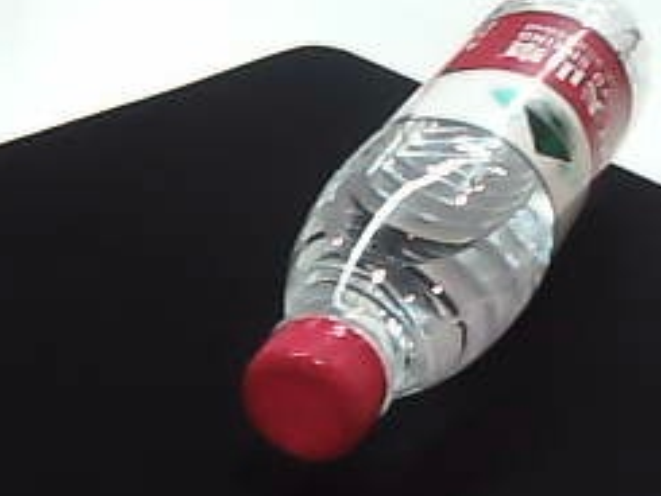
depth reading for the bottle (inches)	12.0
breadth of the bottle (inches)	2.4
